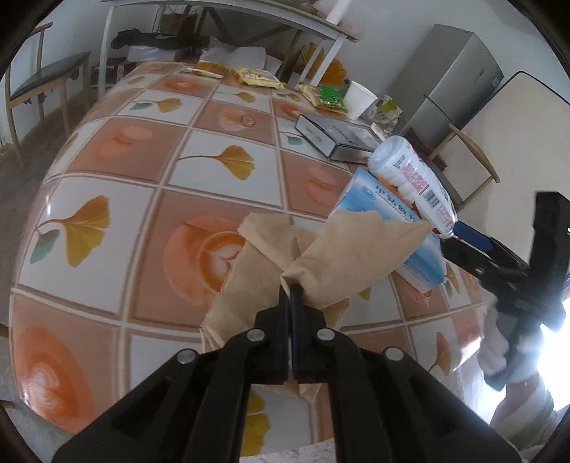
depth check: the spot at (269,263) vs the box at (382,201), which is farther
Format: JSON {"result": "box at (382,201)"}
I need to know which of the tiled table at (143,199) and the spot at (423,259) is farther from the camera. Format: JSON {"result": "spot at (423,259)"}
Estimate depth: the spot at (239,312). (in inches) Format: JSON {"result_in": 4}
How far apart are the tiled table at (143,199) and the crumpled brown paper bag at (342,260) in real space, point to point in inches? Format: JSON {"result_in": 5}
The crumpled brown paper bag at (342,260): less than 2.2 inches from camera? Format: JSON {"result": false}
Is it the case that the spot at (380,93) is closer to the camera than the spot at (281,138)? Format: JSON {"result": false}
